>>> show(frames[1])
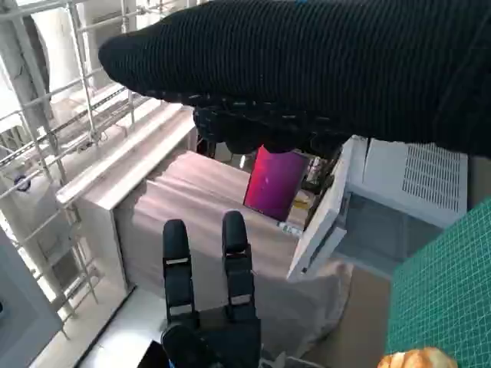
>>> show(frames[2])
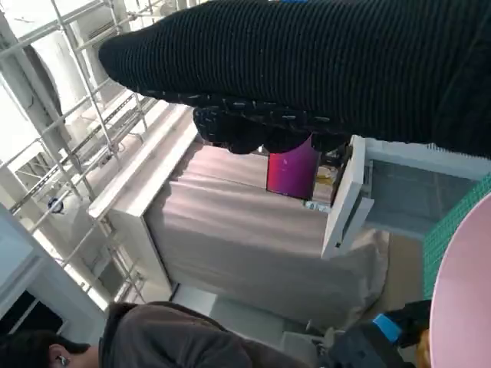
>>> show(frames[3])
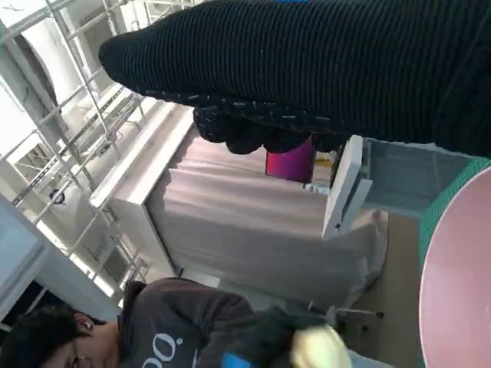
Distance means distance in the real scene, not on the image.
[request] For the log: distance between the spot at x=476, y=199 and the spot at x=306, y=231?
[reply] About 2.87 m
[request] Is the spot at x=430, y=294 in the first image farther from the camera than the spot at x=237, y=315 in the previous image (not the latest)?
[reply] No
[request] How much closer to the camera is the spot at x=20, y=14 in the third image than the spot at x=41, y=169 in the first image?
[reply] 0.49 m
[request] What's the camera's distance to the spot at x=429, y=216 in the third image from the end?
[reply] About 1.62 m
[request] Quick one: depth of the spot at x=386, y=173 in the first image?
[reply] About 1.77 m
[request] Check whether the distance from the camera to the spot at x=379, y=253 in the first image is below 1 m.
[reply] No
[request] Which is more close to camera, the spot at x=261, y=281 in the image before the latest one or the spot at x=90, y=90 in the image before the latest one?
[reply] The spot at x=90, y=90 in the image before the latest one
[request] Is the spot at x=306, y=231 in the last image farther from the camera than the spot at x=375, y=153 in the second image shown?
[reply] Yes
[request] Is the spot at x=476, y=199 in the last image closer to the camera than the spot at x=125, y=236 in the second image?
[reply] Yes
